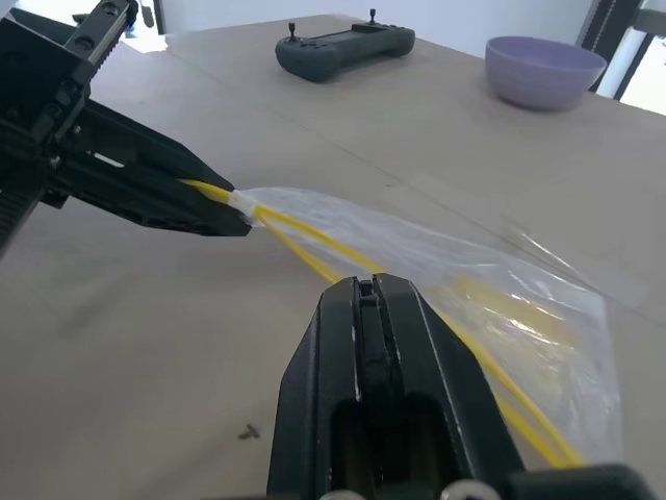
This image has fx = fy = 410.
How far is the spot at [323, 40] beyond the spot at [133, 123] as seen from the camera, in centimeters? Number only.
32.6
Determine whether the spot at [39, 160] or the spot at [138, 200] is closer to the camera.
spot at [39, 160]
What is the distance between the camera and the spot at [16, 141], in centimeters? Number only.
13.0
